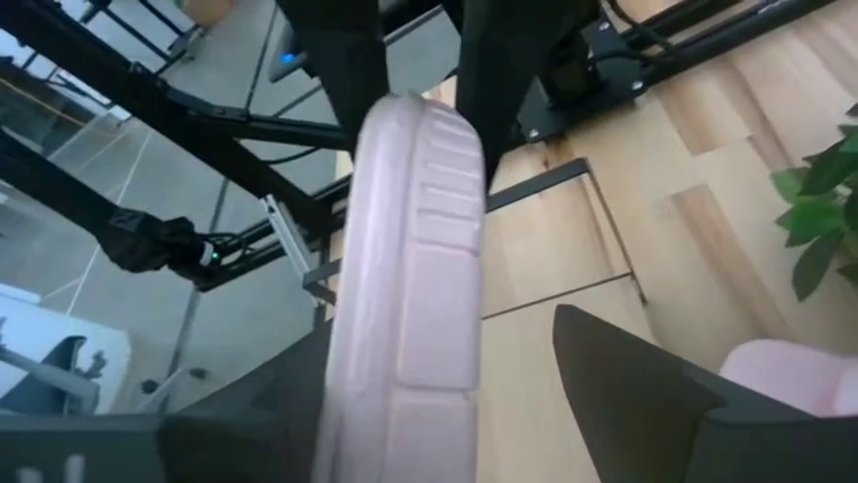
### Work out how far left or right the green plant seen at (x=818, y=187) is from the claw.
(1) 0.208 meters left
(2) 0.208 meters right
2

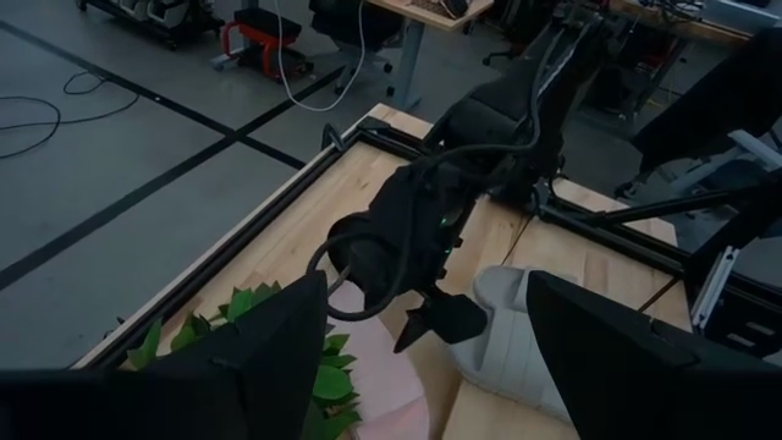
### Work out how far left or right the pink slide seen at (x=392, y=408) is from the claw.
0.013 meters left

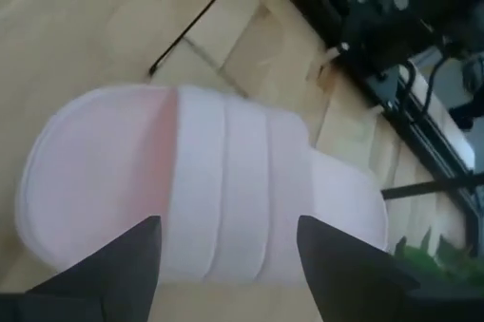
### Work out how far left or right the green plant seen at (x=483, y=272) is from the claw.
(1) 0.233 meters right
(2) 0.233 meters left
1

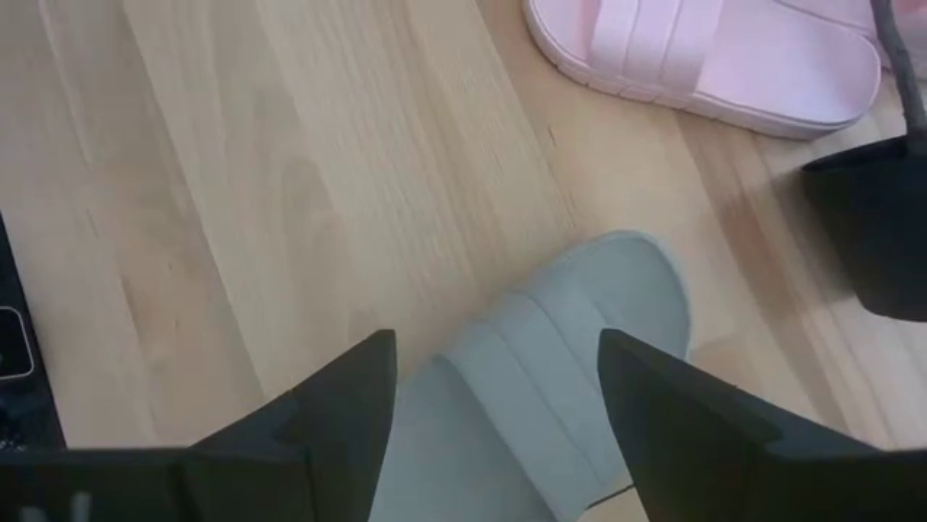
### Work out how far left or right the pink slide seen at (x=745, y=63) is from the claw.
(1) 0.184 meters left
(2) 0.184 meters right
2

